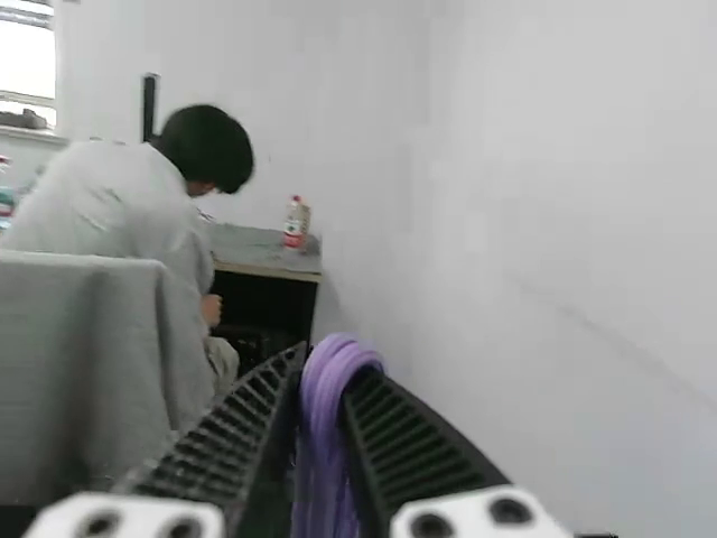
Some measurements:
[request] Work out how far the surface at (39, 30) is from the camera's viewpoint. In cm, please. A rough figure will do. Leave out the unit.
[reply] 210
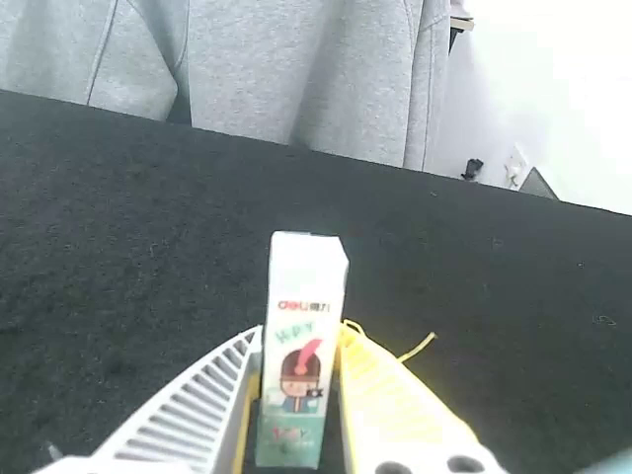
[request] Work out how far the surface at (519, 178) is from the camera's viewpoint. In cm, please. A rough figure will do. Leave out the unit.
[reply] 157
